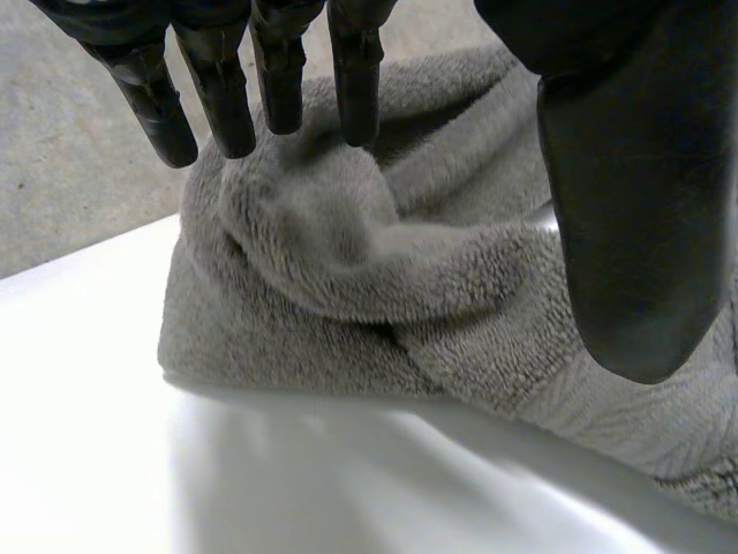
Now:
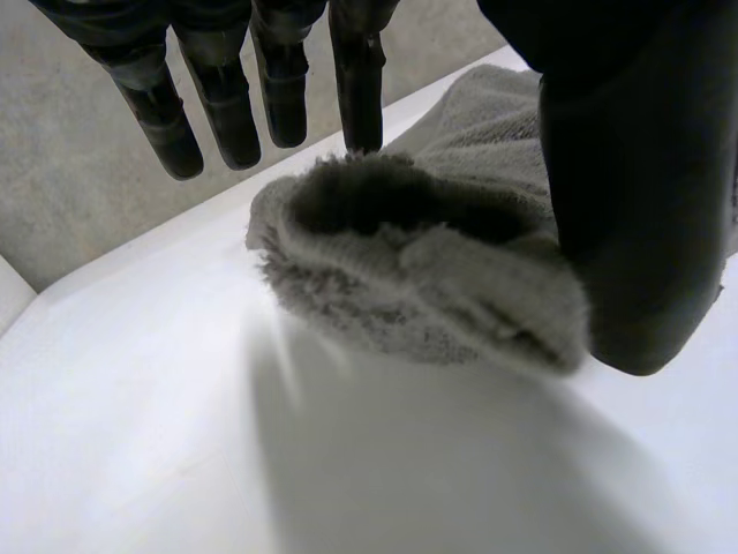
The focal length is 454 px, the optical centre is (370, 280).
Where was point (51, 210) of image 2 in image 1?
out of view
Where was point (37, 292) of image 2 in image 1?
out of view
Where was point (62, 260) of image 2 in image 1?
out of view
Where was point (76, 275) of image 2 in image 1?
out of view
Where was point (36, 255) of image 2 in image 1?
out of view
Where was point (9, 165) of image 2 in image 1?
out of view
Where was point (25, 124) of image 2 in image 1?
out of view
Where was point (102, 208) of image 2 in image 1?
out of view
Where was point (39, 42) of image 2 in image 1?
out of view
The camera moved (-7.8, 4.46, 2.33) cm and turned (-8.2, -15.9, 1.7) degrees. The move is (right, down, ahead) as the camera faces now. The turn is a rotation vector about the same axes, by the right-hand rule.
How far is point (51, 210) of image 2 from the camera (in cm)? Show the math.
In image 1: out of view, so can't triangulate
Depth ≈ 60.4 cm
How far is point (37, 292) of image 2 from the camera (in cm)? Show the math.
In image 1: out of view, so can't triangulate
Depth ≈ 62.5 cm
